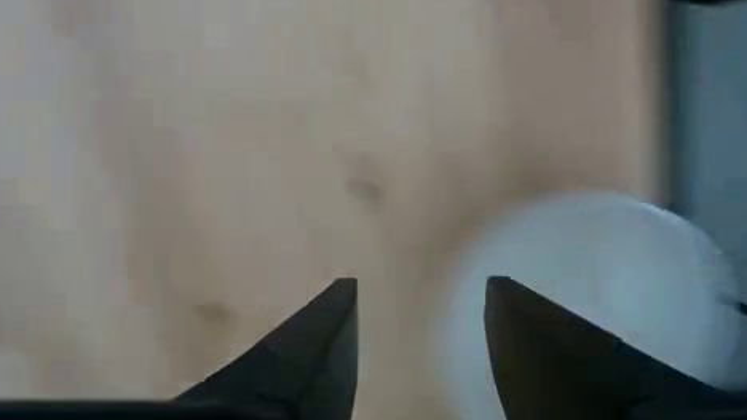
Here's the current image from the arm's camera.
- I need to know whether the bowl at <597, 305> is less than 62 centimetres from the hand's fingertips.
= yes
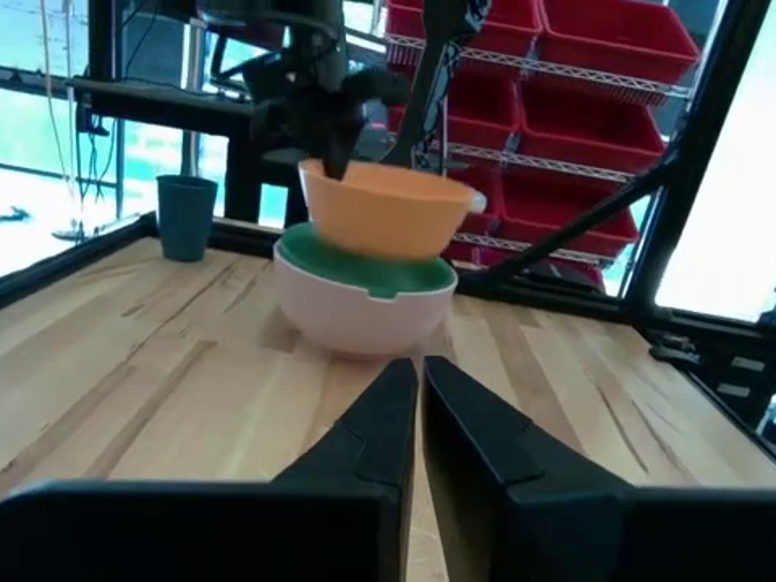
- I need to know whether the dark green bowl at <367, 267> is less than 18 centimetres from the hand's fingertips.
= no
